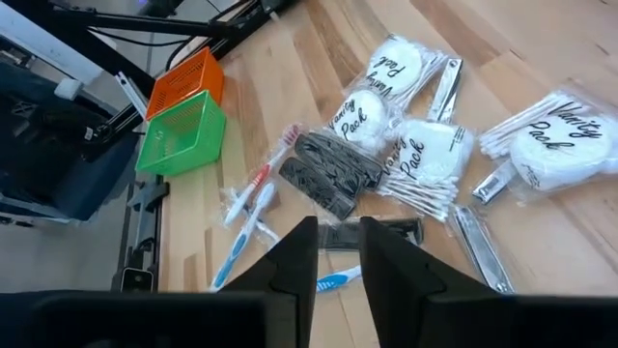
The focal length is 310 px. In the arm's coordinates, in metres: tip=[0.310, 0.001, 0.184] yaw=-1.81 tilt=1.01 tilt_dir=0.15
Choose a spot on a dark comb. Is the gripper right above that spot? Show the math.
Dark comb: pixel (333, 174)
Going straight down, the gripper lands at: (447, 304)
Gap right in the picture ≈ -0.093 m
Gap up in the picture ≈ 0.146 m
Picture right, in the arm's axes = (cos(yaw), sin(yaw)) = (cos(-1.81), sin(-1.81)) = (-0.237, -0.972)
Picture up, in the arm's axes = (-sin(yaw), cos(yaw)) = (0.972, -0.237)
Move = gap right · picture right + gap up · picture up = -0.093 · (-0.237, -0.972) + 0.146 · (0.972, -0.237) = (0.164, 0.056) m
Target = tip + move = (0.310, 0.001) + (0.164, 0.056) = (0.474, 0.057) m
Length of the move = √(0.164² + 0.056²) = 0.173 m
Lined up (within 0.02 m)? 0.173 ≥ 0.02, so no
